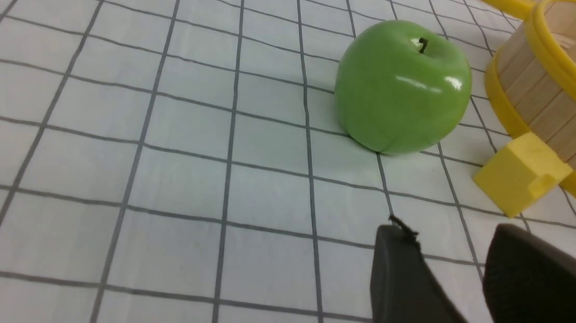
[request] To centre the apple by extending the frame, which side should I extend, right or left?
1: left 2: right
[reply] 2: right
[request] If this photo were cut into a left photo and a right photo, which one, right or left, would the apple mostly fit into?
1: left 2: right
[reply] 2: right
